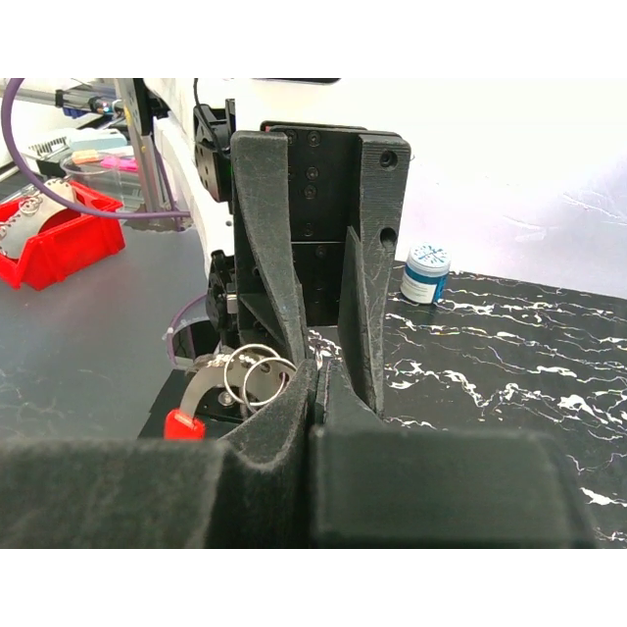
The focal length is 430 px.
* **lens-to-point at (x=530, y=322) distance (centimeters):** 61.4
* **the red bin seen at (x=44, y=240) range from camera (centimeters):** 58.5
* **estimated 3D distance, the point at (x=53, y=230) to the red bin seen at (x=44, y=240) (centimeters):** 1.8
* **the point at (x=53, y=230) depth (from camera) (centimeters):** 59.4
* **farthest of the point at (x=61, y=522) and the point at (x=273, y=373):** point at (x=273, y=373)
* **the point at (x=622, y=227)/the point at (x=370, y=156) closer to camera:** point at (x=370, y=156)
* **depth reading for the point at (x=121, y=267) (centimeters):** 66.6
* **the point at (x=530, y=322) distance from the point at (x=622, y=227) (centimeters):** 23.0
